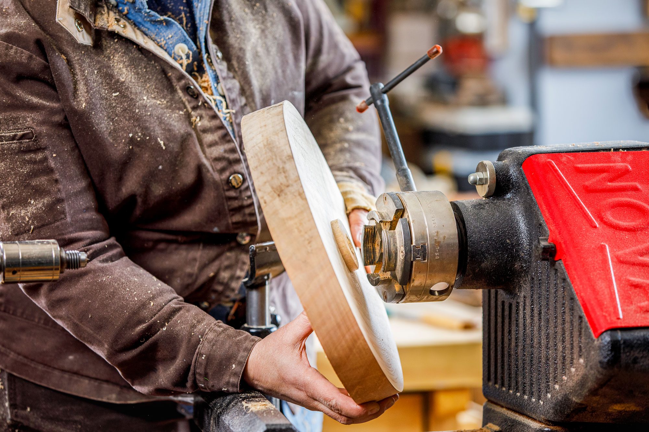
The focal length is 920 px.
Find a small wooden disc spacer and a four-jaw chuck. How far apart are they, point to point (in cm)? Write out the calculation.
Small wooden disc spacer: at (344, 244), depth ≈ 80.1 cm
Four-jaw chuck: at (412, 246), depth ≈ 80.8 cm
Difference in the image plane ≈ 6.0 cm
Depth difference = 80.8 − 80.1 = 0.7 cm
Straight-line distance = √(difference in the image plane² + depth difference²) = √(6.0² + 0.7²) = 6.0 cm
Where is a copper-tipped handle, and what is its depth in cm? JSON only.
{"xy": [402, 76], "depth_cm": 94.9}
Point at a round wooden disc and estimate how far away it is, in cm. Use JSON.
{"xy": [319, 254], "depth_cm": 73.0}
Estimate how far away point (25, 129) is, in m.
0.892
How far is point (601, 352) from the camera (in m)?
0.725
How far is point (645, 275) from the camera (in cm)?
74.5
